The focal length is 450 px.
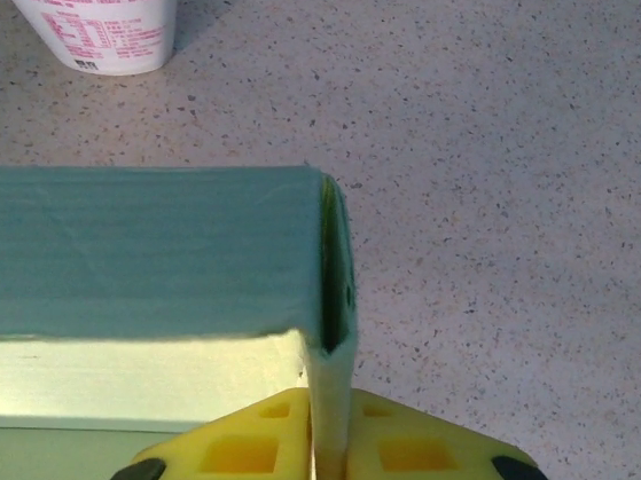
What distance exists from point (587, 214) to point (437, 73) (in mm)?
142

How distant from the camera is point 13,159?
0.754 ft

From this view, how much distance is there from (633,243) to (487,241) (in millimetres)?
117

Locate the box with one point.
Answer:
(135, 253)

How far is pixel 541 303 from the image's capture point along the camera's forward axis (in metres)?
0.28

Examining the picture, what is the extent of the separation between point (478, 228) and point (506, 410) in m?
0.11

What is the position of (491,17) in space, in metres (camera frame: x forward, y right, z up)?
(0.326, 0.124, 0.162)

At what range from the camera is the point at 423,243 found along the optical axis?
0.27 meters

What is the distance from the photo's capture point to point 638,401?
0.940 ft

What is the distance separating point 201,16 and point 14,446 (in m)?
0.24

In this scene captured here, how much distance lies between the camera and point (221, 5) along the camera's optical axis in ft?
0.91

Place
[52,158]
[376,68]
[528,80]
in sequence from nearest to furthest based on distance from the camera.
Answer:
[52,158]
[376,68]
[528,80]

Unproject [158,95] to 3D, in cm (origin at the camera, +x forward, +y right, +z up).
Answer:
(25.5, -9.2, 8.2)

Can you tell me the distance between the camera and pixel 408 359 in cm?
25.7

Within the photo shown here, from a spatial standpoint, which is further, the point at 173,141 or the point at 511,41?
the point at 511,41

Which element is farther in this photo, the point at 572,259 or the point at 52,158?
the point at 572,259

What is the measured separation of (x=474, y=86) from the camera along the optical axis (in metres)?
0.31

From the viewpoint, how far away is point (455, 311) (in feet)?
0.89
